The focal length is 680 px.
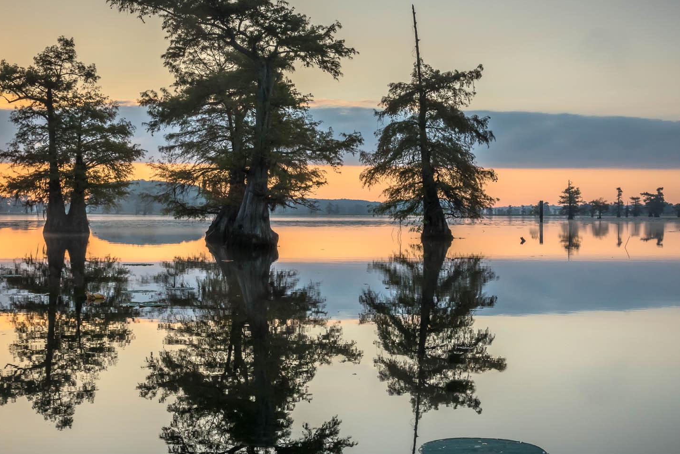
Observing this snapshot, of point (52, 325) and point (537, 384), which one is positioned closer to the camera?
point (537, 384)

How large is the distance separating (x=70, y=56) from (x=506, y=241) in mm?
31491

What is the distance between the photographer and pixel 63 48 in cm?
4632

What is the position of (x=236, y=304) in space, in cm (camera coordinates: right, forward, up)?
(-201, 1330, -150)

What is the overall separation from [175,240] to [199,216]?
2.79m

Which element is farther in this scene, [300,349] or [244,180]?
[244,180]

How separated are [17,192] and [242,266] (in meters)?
29.0

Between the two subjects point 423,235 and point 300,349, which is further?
point 423,235

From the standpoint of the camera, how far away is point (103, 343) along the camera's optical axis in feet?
30.6

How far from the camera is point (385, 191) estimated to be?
41010mm

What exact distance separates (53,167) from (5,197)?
13.8 ft

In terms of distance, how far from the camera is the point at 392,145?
3996 centimetres

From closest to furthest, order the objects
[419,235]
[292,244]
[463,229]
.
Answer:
1. [292,244]
2. [419,235]
3. [463,229]

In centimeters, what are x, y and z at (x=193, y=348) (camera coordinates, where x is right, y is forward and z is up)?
(-191, 892, -159)

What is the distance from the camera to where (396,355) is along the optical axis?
8667mm

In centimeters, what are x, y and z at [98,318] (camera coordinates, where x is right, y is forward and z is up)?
(-408, 1159, -155)

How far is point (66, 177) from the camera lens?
46319mm

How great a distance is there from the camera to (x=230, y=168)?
120 ft

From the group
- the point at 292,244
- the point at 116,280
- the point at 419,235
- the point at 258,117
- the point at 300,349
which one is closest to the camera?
the point at 300,349

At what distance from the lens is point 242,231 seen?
109 feet

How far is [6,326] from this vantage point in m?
10.7

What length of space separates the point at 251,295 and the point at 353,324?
4154mm

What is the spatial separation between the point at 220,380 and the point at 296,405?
121 cm
